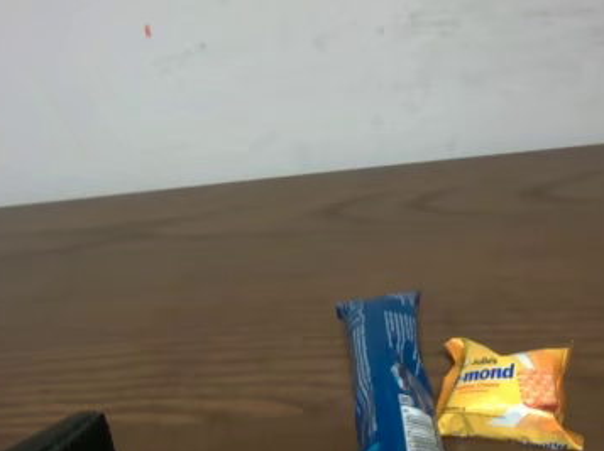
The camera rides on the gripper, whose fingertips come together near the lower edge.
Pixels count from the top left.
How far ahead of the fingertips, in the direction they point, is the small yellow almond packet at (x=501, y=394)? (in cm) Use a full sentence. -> The remaining forward travel before the fingers are even with the small yellow almond packet at (x=501, y=394) is 14.7 cm.
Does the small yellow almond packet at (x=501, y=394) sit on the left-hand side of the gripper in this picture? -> No
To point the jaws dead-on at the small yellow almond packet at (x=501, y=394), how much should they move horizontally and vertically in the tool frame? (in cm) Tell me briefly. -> Go 7.2 cm to the right and 11.6 cm down.
